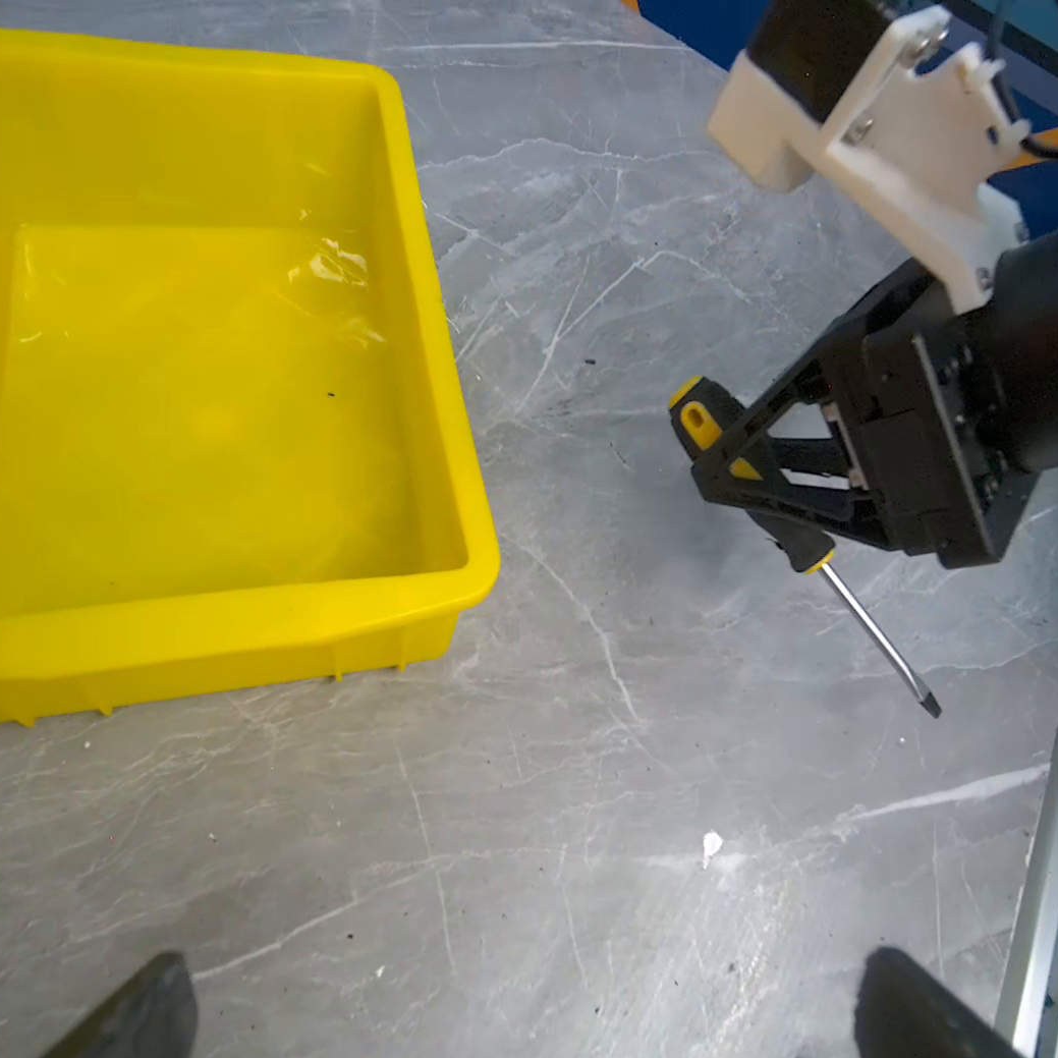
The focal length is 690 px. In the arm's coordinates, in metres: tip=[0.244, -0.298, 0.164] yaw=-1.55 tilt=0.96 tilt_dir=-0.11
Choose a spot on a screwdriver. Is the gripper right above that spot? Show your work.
Screwdriver: pixel (875, 634)
Where the gripper would land: (444, 990)
Error right in the picture: about 0.192 m
Error up in the picture: about 0.135 m
Picture right, in the arm's axes = (cos(yaw), sin(yaw)) = (cos(-1.55), sin(-1.55)) = (0.021, -1.000)
Picture up, in the arm's axes = (-sin(yaw), cos(yaw)) = (1.000, 0.021)
Move = error right * picture right + error up * picture up = 0.192 * (0.021, -1.000) + 0.135 * (1.000, 0.021) = (0.139, -0.189) m
Target = tip + move = (0.244, -0.298) + (0.139, -0.189) = (0.383, -0.487) m
Length of the move = sqrt(0.139^2 + (-0.189)^2) = 0.235 m
Lined up (within 0.02 m)? 0.235 >= 0.02, so no
